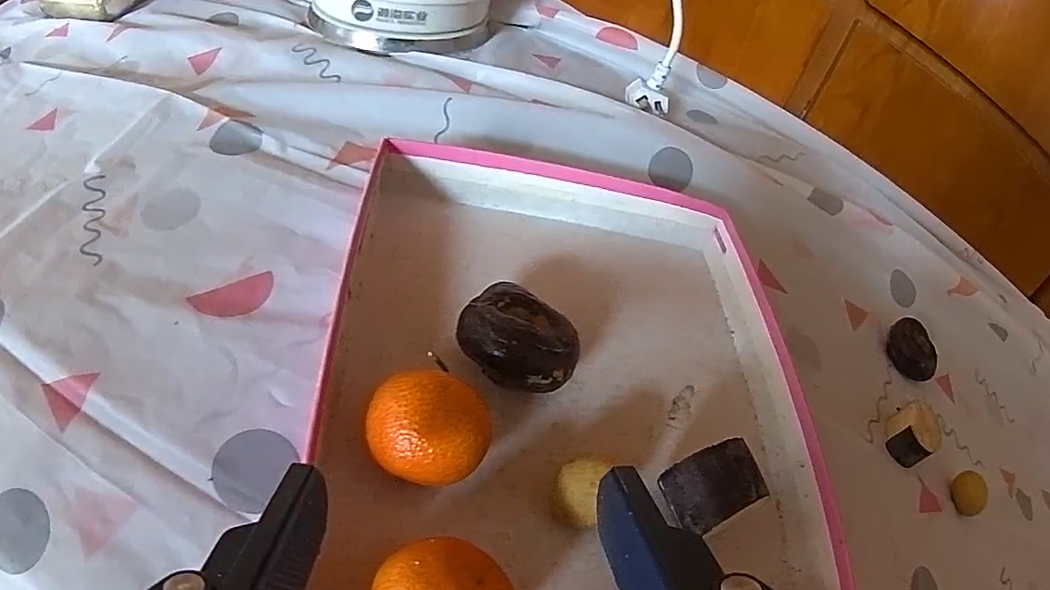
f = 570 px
one word, left or right: which side of the dark cut chunk near (713,483) is the dark wrinkled fruit near (518,336) on in the picture?
Options: left | right
left
With the gripper fingers opening to 3 inches, is the dark wrinkled fruit near (518,336) narrow enough to fit between them?
Options: No | Yes
Yes
Considering only the image's vertical axis, to reach the dark cut chunk near (713,483), which way does the dark wrinkled fruit near (518,336) need to move?
Options: up | down
down
